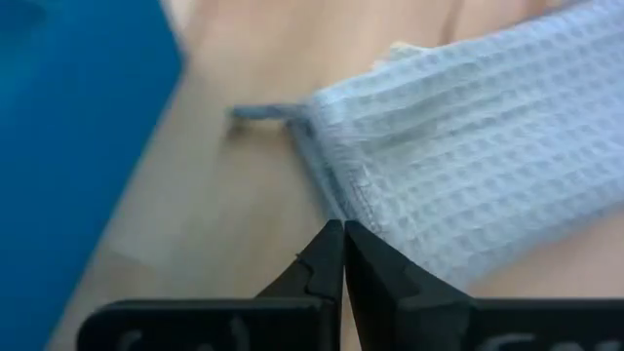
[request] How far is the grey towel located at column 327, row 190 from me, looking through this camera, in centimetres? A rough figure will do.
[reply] 13 cm
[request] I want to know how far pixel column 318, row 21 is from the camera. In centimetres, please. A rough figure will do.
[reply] 16 cm
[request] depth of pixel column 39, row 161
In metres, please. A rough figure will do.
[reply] 0.09 m
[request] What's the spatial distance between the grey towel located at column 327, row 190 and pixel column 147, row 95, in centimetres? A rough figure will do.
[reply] 8 cm
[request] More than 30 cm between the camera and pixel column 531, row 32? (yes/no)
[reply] No
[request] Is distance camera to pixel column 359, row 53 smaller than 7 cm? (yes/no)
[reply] No
